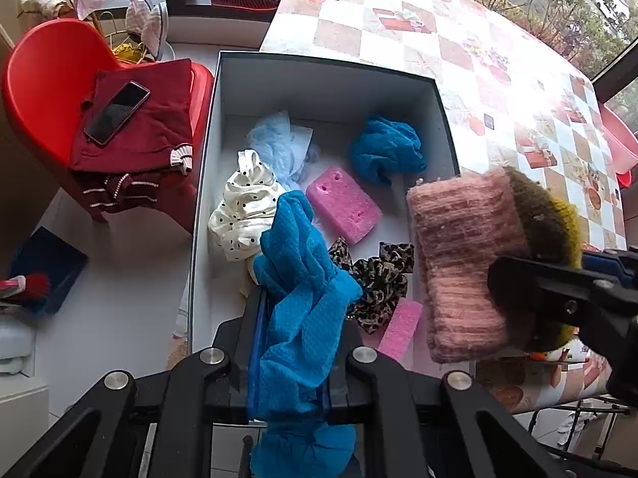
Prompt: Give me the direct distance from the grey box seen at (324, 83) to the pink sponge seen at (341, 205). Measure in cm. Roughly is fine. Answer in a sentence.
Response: Measured point to point, the grey box seen at (324, 83) and the pink sponge seen at (341, 205) are 12 cm apart.

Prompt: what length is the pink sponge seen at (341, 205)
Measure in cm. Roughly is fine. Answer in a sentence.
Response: The physical length of the pink sponge seen at (341, 205) comes to roughly 7 cm.

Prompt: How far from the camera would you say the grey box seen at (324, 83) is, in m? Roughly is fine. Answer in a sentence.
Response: The grey box seen at (324, 83) has a depth from the camera of 0.28 m.

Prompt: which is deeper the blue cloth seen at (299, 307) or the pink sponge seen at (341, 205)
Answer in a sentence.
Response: Comparing the pink sponge seen at (341, 205) and the blue cloth seen at (299, 307), the more distant object is the pink sponge.

